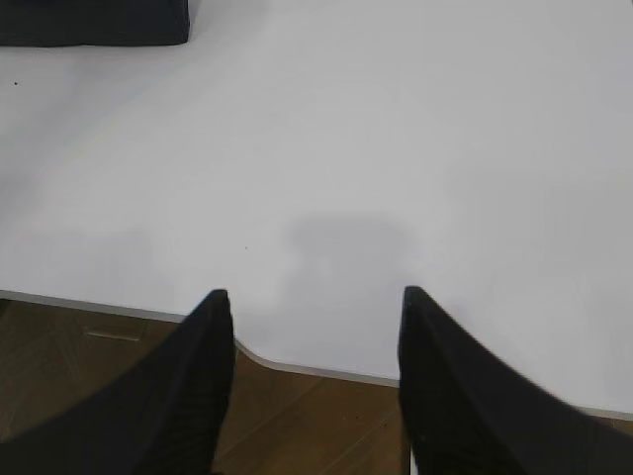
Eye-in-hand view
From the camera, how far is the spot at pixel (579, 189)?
43.8 cm

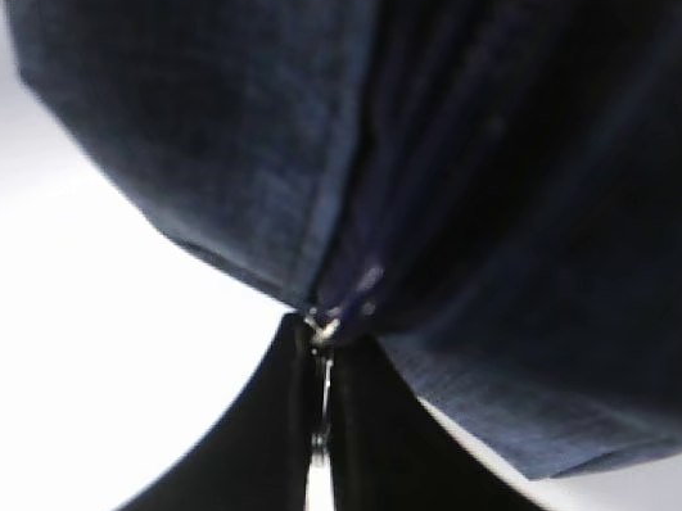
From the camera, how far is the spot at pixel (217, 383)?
18.4 cm

